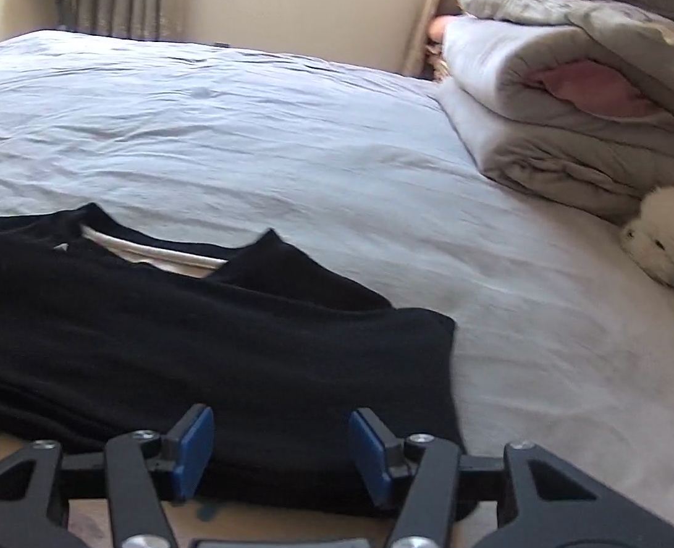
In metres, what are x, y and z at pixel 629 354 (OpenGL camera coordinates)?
(0.241, -0.059, -0.315)

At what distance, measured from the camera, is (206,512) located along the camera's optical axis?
152 mm

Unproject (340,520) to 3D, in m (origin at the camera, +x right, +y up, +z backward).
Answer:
(0.004, -0.096, -0.163)

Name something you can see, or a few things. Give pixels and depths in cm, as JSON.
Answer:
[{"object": "black shirt", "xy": [91, 328], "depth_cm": 21.2}, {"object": "grey bed sheet", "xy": [215, 130], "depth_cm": 54.7}]

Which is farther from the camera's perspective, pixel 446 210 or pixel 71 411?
pixel 446 210

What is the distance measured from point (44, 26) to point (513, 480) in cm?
290.9

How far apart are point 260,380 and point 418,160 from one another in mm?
434

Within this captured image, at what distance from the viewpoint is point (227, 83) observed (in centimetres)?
81.3

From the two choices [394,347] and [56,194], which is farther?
[56,194]

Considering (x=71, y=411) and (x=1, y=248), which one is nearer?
(x=71, y=411)

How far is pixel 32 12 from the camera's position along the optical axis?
5.949ft

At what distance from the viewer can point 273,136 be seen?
56.8 cm

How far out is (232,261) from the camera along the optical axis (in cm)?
28.7

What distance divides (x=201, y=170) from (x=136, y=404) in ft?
0.99

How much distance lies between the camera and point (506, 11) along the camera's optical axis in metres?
0.73

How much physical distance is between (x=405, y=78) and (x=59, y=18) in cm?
204.8

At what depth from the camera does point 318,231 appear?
1.220 ft

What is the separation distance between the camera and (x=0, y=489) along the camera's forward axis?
0.204 feet
